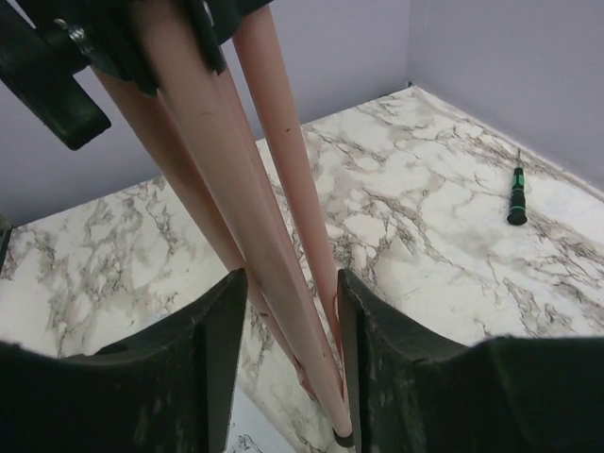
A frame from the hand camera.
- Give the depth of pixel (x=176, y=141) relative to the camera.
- The depth of pixel (x=176, y=141) is 11.3 centimetres.
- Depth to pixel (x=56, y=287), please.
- Relative to the camera, pixel (x=56, y=287) sits at a depth of 45.6 centimetres.
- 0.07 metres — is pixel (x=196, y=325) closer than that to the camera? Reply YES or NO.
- NO
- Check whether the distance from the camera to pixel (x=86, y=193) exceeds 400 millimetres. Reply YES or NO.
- YES
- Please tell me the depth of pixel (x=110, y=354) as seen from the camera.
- Relative to the camera, pixel (x=110, y=354) sits at a depth of 6.6 centimetres.
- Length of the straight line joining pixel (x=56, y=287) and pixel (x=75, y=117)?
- As the crow flies, pixel (x=56, y=287) to pixel (x=75, y=117) is 46.4 centimetres.
